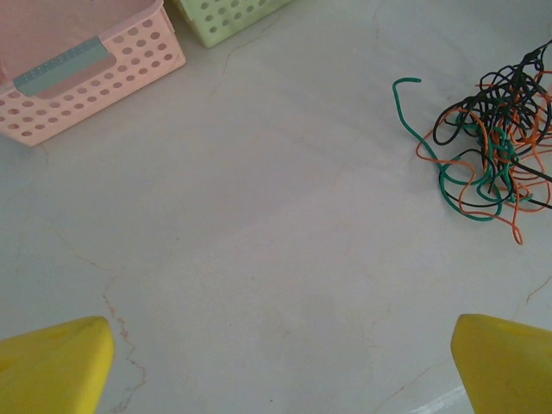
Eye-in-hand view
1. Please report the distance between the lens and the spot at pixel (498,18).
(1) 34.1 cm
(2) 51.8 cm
1
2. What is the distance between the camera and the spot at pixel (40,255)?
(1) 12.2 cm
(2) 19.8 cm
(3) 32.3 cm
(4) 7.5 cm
3
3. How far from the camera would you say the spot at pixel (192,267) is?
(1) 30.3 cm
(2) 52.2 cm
1
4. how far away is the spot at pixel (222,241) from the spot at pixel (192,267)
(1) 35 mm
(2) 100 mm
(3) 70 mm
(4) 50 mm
1
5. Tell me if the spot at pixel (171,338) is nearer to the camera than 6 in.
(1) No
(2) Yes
1
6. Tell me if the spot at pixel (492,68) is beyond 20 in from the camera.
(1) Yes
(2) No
2
